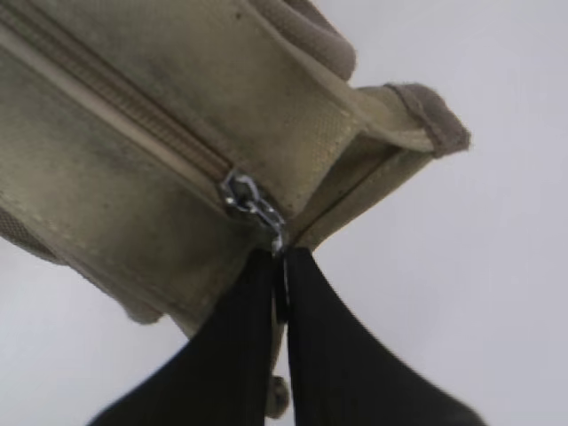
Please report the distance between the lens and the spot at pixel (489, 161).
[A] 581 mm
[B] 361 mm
[B] 361 mm
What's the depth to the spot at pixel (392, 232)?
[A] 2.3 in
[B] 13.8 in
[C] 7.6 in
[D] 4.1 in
[B] 13.8 in
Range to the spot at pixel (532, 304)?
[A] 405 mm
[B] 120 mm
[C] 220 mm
[A] 405 mm
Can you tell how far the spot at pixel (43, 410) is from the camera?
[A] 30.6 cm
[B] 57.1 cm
[A] 30.6 cm
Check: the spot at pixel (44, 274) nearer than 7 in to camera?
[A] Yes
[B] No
[B] No
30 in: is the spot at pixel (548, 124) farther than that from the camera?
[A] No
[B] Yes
[A] No
